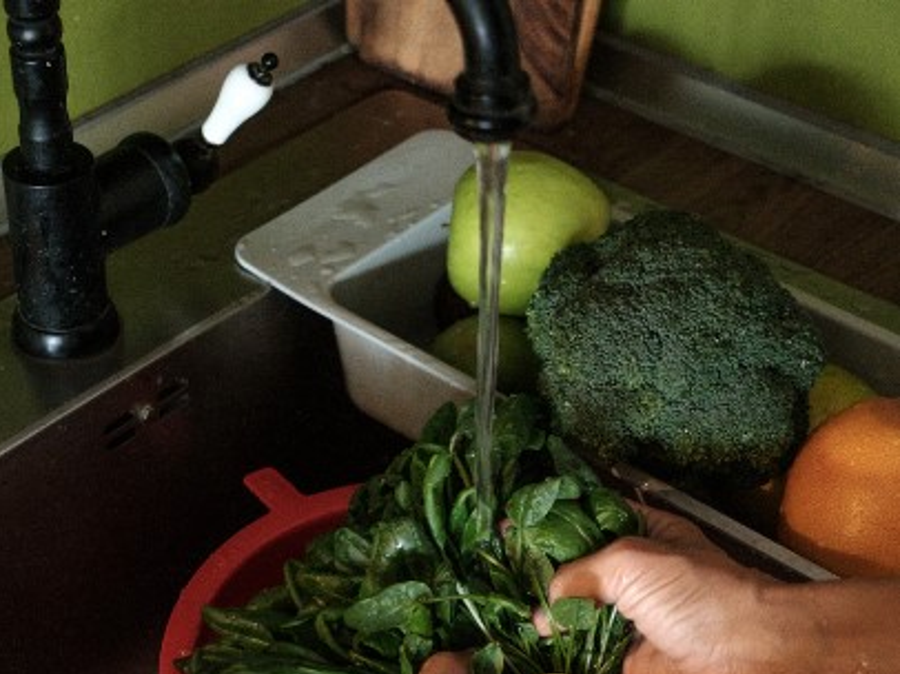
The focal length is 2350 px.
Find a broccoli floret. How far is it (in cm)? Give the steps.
Location: (675, 353)
Opposite edges: (548, 267), (801, 440)
Apparent size = sqrt((801 - 548)**2 + (440 - 267)**2) = 306 px
Physical size ~ 15.1 cm
Distance from the camera = focal length * physical size / apparent size = 2350 * 15.1 / 306 = 116.0 cm
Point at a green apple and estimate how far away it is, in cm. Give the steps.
Location: (526, 225)
Opposite edges: (451, 282), (586, 176)
Apparent size = sqrt((586 - 451)**2 + (282 - 176)**2) = 172 px
Physical size ~ 9.1 cm
Distance from the camera = focal length * physical size / apparent size = 2350 * 9.1 / 172 = 124.3 cm
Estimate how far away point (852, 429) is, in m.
1.139
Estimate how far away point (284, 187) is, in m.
1.385
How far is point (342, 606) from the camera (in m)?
1.141
